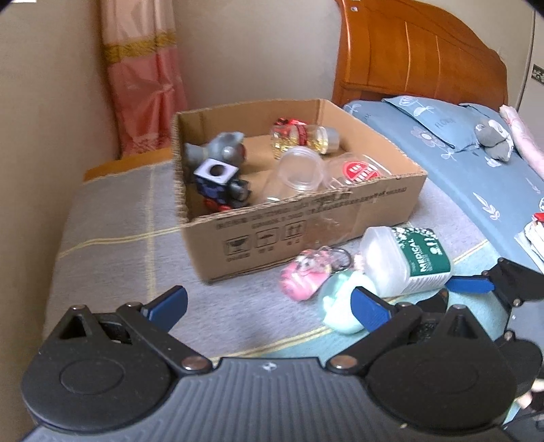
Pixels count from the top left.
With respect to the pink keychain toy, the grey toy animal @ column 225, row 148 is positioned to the left in the frame.
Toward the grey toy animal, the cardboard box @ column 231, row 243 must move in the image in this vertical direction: up.
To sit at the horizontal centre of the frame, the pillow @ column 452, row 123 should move left.
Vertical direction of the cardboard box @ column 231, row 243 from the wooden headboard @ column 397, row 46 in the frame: down
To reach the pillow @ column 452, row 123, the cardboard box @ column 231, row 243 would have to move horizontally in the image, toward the right.
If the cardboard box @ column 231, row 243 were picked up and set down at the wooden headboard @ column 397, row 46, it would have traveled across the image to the right.
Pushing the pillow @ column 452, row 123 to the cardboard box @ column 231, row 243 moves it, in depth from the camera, closer
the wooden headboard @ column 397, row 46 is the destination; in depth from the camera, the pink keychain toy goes farther
